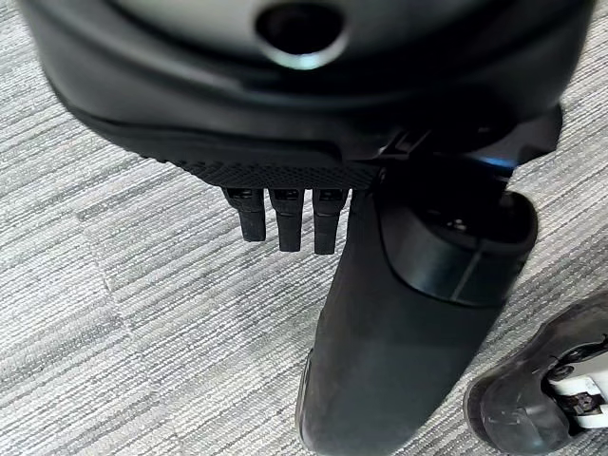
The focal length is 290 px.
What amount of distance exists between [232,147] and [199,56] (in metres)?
0.018

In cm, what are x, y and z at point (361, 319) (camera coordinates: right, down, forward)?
(1.1, 2.0, 7.3)

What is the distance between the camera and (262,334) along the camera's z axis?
39.0 cm

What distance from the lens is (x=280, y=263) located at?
0.412m

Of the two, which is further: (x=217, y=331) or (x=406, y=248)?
(x=217, y=331)

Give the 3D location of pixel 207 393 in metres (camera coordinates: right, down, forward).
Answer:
(-0.142, 0.199, 0.373)

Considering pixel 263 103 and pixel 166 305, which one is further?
pixel 166 305

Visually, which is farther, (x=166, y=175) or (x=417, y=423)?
(x=166, y=175)

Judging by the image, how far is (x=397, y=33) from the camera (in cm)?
4.3

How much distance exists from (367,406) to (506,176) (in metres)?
0.072

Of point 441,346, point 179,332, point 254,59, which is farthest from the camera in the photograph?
point 179,332

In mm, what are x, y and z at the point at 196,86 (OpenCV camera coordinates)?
(-20, -25, 48)

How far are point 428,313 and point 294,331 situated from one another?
0.352m

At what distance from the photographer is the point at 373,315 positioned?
69 mm

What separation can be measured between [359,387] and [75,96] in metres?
0.092

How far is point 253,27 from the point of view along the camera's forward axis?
0.042 meters

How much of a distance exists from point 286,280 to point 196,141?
1.176 feet

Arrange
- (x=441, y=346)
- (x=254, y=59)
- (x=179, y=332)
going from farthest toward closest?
(x=179, y=332), (x=441, y=346), (x=254, y=59)

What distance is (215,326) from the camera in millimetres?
392

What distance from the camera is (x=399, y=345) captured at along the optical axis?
0.226 ft

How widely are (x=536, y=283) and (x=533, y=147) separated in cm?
45.4

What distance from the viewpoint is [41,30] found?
0.140 feet

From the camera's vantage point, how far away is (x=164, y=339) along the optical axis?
0.388 m
